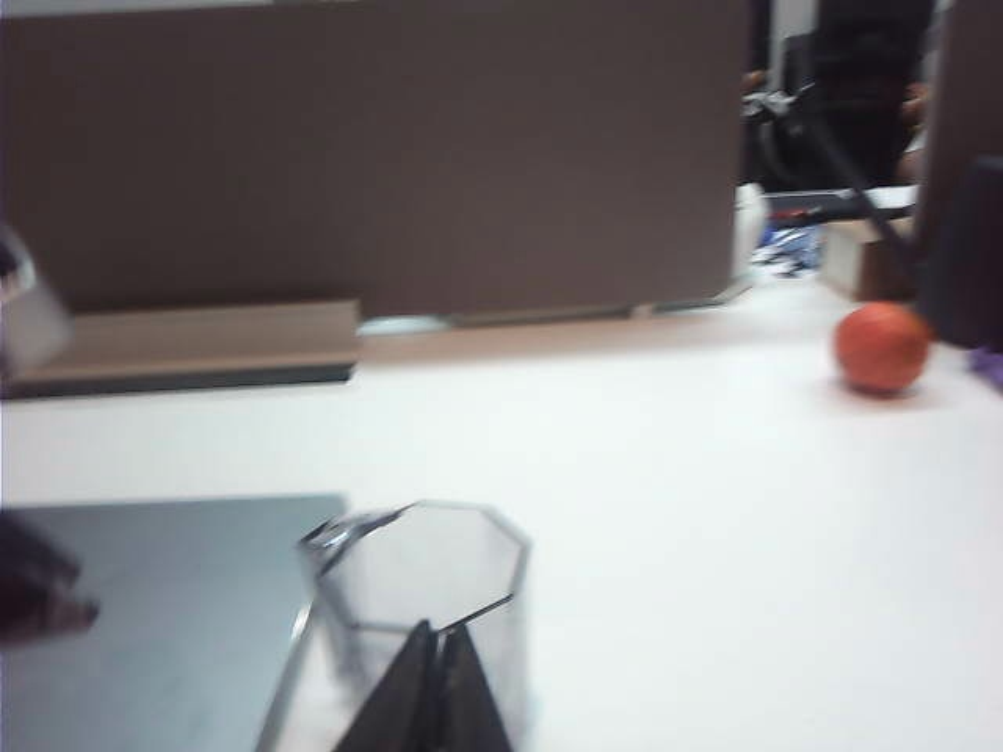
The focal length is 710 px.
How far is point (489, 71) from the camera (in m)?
0.692
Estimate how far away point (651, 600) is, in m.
0.396
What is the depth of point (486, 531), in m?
0.327
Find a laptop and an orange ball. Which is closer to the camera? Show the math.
Laptop: pixel (157, 613), depth ≈ 37.2 cm
Orange ball: pixel (881, 347), depth ≈ 59.1 cm
Comparison: 37.2 < 59.1
Closer: laptop
